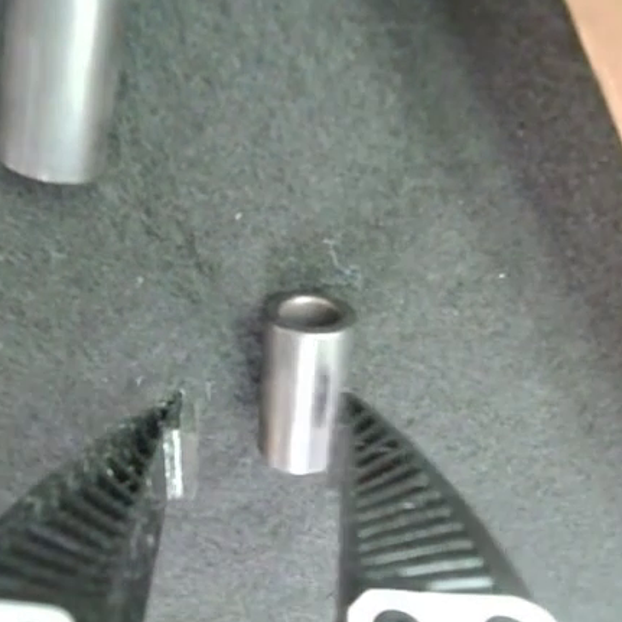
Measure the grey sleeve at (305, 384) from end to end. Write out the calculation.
Real span ≈ 4.0 cm
Edge pixels: (301, 475), (310, 294)
Span in the image = √((310 - 301)² + (475 - 294)²) = 181 px
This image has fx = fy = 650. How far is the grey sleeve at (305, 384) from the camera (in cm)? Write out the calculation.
Distance from the camera = focal length × real span / span in the image = 650 × 4.0 / 181 = 14.4 cm
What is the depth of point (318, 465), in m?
0.143
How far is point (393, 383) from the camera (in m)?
0.150
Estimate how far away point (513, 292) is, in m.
0.141
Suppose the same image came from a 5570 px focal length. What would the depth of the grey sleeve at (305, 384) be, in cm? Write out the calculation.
Distance from the camera = focal length × real span / span in the image = 5570 × 4.0 / 181 = 123.1 cm
